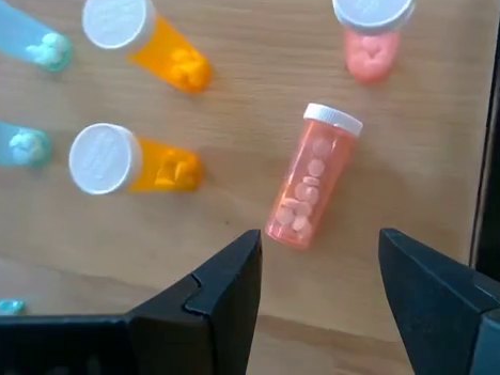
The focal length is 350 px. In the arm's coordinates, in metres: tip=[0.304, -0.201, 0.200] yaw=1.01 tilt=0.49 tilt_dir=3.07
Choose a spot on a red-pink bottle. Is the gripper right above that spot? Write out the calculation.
Red-pink bottle: at (311, 177)
Going straight down, the gripper lands at: (345, 229)
Offset right in the picture: about -0.015 m
Offset up in the picture: about 0.024 m
Picture right, in the arm's axes = (cos(yaw), sin(yaw)) = (cos(1.01), sin(1.01)) = (0.532, 0.847)
Picture up, in the arm's axes = (-sin(yaw), cos(yaw)) = (-0.847, 0.532)
Move = offset right * picture right + offset up * picture up = -0.015 * (0.532, 0.847) + 0.024 * (-0.847, 0.532) = (-0.028, 0.000) m
New position = tip + move = (0.304, -0.201) + (-0.028, 0.000) = (0.276, -0.201) m
Distance to move = sqrt((-0.028)^2 + 0.000^2) = 0.028 m
Lined up (within 0.02 m)? 0.028 >= 0.02, so no
